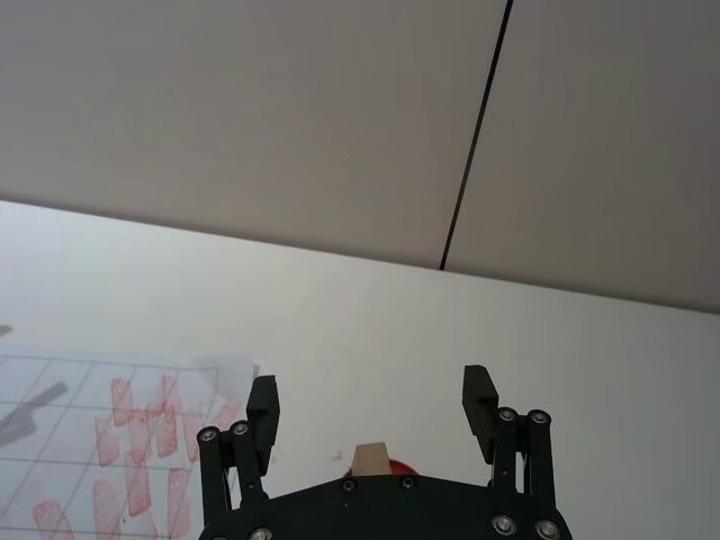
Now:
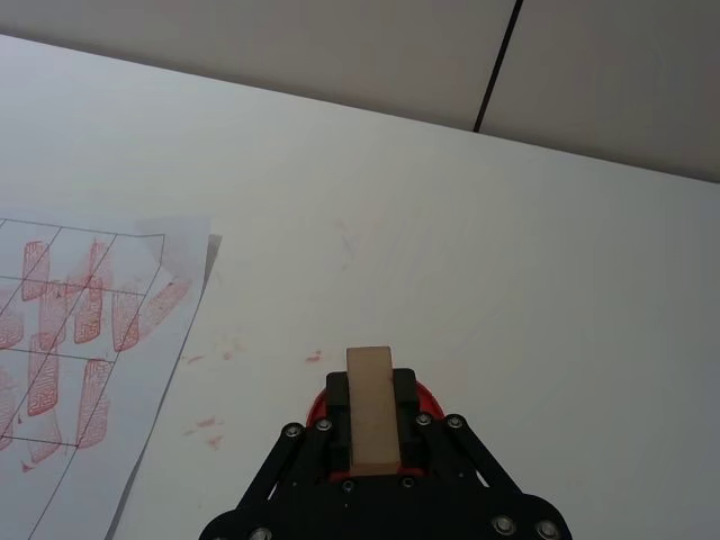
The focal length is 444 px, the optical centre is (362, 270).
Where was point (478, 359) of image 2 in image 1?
[459, 449]
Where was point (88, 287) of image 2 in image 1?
[163, 412]
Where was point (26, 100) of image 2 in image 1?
[99, 265]
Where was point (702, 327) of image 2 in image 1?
[621, 413]
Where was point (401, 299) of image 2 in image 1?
[398, 407]
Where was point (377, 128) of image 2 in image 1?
[367, 272]
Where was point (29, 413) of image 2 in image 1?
[131, 514]
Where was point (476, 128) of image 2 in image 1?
[442, 267]
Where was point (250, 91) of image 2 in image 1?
[268, 248]
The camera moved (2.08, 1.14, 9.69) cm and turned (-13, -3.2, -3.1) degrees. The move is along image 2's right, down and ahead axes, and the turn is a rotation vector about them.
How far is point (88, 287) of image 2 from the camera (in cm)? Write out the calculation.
Match in image 1: (163, 412)
Lens distortion: small
With the camera's turn undone = (163, 412) rotated by (13, 3.2, 3.1) degrees = (195, 295)
Parallax in x = 195 - 88 = 107 px
Pixels from centre = 195 - 362 = -167 px
Depth = (focal length * move right - pixels from centre * move ahead) / parallax = (444 * 2.08 - (-167) * 9.69) / 107 = (923.52 - (-1618.23)) / 107 = 2541.75 / 107 = 23.8 cm
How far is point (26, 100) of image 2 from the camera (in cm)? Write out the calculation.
Match in image 1: (99, 265)
Lens distortion: small
With the camera's turn undone = (99, 265) rotated by (13, 3.2, 3.1) degrees = (127, 150)
Parallax in x = 127 - 26 = 101 px
Pixels from centre = 127 - 362 = -235 px
Depth = (focal length * move right - pixels from centre * move ahead) / parallax = (444 * 2.08 - (-235) * 9.69) / 101 = (923.52 - (-2277.15)) / 101 = 3200.67 / 101 = 31.7 cm
